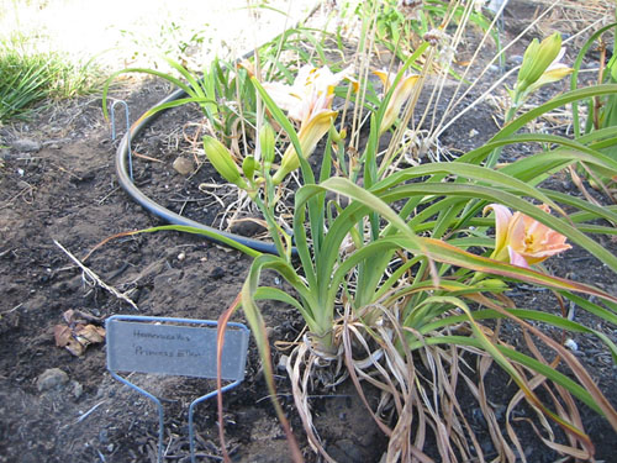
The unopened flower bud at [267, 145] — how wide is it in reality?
0.6 inches
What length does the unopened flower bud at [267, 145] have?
1.9 inches
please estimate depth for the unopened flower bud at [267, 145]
32.5 inches
